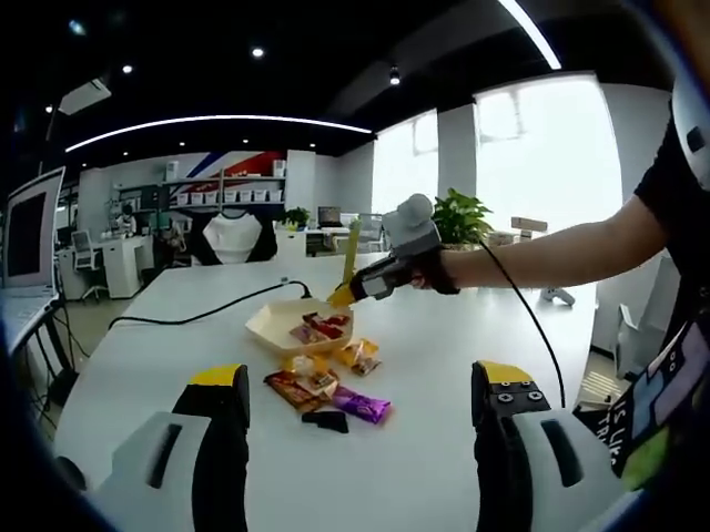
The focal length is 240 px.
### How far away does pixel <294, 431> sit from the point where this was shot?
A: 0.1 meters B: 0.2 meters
B

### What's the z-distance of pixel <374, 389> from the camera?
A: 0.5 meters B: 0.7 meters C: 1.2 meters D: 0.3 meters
D

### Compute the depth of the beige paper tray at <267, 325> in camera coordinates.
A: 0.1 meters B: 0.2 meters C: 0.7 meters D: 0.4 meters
D

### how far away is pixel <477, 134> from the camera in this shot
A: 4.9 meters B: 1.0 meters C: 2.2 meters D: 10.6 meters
C

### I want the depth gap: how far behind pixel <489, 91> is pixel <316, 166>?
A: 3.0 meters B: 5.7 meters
A

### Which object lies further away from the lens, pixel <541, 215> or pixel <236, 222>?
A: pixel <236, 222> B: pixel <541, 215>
B

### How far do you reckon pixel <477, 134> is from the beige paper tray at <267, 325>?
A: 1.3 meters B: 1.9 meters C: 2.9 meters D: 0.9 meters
C

